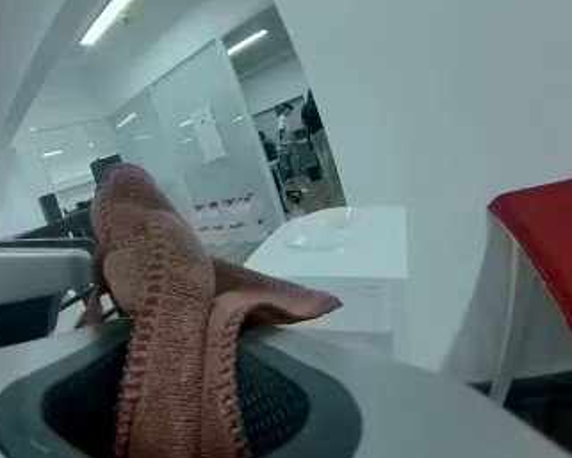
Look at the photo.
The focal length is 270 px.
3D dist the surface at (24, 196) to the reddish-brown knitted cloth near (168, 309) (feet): 13.9
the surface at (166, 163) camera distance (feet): 11.5
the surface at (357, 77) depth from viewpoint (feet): 2.2
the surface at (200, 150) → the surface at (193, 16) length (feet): 5.5
